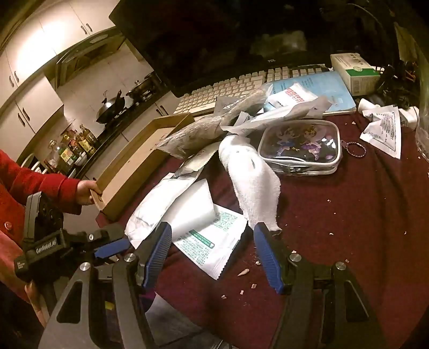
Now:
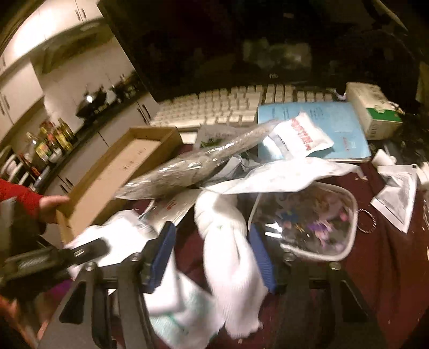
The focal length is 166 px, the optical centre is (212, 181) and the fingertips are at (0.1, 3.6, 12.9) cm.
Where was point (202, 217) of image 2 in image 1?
[224, 152]
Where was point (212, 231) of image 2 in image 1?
[232, 155]
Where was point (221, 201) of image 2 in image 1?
[237, 139]
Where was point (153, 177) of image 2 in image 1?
[186, 130]
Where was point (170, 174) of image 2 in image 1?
[199, 126]
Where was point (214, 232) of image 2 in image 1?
[234, 155]
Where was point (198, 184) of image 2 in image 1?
[219, 137]
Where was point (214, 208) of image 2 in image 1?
[232, 143]
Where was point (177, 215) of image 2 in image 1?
[206, 157]
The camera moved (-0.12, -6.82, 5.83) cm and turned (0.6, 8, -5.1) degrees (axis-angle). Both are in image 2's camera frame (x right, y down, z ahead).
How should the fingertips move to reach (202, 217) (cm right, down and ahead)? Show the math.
Same point in image 1: (224, 152)
Lens distortion: small
Corrected for the turn = (224, 152) rotated by (-0.6, -8, 5.1) degrees = (203, 154)
Shift in y = 154 − 217 = -63 px
Pixels from centre = 154 − 181 = -27 px
Depth = (focal length × move down − pixels from centre × move ahead) / shift = (166 × (-6.82) − (-27) × 5.83) / (-63) = (-1132.12 − (-157.41)) / (-63) = -974.71 / (-63) = 15.5 cm
Right of the camera = (x − centre x) × depth / focal length = (202 − 212) × 15.5 / 166 = -0.9 cm
Down from the camera = (y − centre y) × depth / focal length = (217 − 181) × 15.5 / 166 = 3.4 cm
Offset = (right, down, depth) − fingertips = (-0.9, 3.4, 15.5) − (0.1, 3.6, 12.9) = (-1.0, -0.2, 2.6) cm
Between the fingers? no
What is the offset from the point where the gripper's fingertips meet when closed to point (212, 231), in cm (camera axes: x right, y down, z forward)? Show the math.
Same point in image 1: (232, 155)
Lens distortion: small
Corrected for the turn = (232, 155) rotated by (-0.6, -8, 5.1) degrees = (211, 158)
Shift in y = 158 − 231 = -73 px
Pixels from centre = 158 − 181 = -23 px
Depth = (focal length × move down − pixels from centre × move ahead) / shift = (166 × (-6.82) − (-23) × 5.83) / (-73) = (-1132.12 − (-134.09)) / (-73) = -998.03 / (-73) = 13.7 cm
Right of the camera ≈ 0.0 cm
Down from the camera ≈ 4.3 cm
Offset = (right, down, depth) − fingertips = (0.0, 4.3, 13.7) − (0.1, 3.6, 12.9) = (-0.1, 0.7, 0.8) cm
Between the fingers? yes
